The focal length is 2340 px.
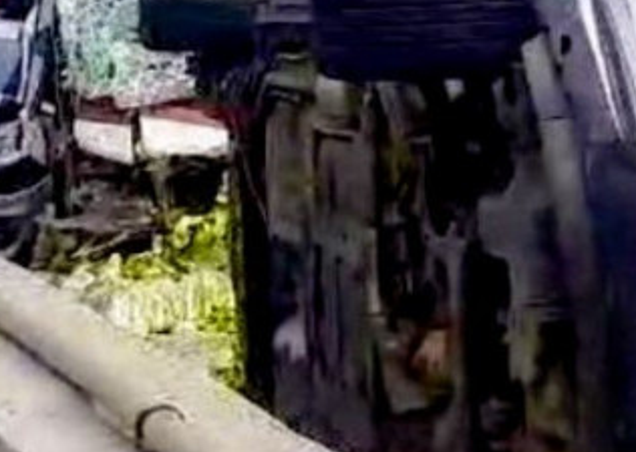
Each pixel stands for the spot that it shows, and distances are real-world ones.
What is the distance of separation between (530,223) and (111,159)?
7522 mm

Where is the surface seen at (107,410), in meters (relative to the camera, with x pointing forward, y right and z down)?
(2.97, -0.26, 0.23)

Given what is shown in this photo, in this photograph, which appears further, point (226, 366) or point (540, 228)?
point (226, 366)

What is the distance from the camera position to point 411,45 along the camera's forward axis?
416cm

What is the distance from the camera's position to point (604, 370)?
3.74 m

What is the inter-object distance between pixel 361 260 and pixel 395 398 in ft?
1.15

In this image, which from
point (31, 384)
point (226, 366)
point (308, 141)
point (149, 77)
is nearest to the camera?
point (31, 384)

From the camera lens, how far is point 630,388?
12.1ft

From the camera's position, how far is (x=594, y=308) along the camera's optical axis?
3.75 meters

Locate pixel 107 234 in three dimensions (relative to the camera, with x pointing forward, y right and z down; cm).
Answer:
(1121, -100, 4)

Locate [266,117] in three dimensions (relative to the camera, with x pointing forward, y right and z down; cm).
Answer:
(576, -13, -27)

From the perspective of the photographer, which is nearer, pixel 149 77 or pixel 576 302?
pixel 576 302

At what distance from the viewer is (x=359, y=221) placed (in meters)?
4.92

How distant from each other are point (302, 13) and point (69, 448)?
203 centimetres

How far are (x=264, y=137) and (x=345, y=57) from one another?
150 cm

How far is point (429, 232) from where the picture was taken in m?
4.52

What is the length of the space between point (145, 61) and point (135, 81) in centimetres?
11

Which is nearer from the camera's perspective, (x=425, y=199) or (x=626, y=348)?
(x=626, y=348)

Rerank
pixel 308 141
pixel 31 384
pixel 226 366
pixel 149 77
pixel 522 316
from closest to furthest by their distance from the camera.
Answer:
pixel 31 384, pixel 522 316, pixel 308 141, pixel 226 366, pixel 149 77

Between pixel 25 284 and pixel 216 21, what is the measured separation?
1.63 metres

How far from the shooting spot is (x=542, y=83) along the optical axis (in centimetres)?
391

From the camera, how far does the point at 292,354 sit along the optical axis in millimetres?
5660

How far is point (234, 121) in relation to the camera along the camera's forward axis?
610cm
